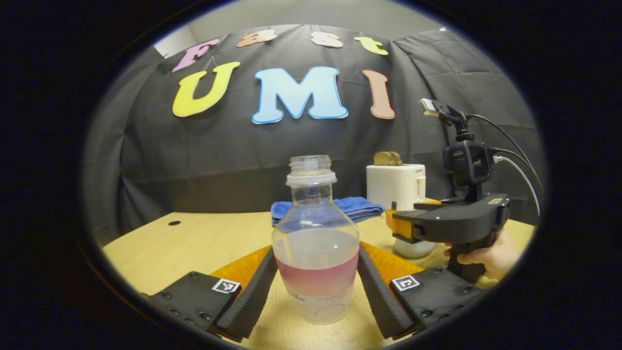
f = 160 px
lens-to-pixel (386, 72) distance: 56.1 centimetres
which farther pixel (300, 249) vs pixel (356, 203): pixel (356, 203)
measured depth of pixel (327, 79): 52.6 centimetres
est. distance pixel (327, 79) to pixel (325, 236): 68.0 centimetres
pixel (240, 161) to pixel (300, 249) dist: 51.8 centimetres
far object pixel (240, 161) vs pixel (329, 185): pixel (240, 161)
distance camera to pixel (325, 236): 9.0 centimetres
